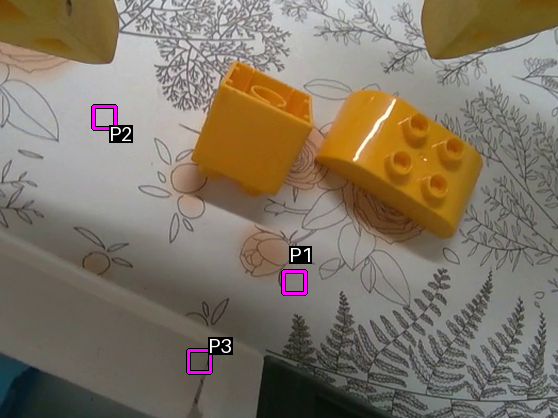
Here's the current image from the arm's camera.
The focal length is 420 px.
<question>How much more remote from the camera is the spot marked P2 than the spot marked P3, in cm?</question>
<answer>3.7 cm.</answer>
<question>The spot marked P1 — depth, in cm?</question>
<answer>15.4 cm.</answer>
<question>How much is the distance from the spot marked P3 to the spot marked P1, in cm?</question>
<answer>5.5 cm.</answer>
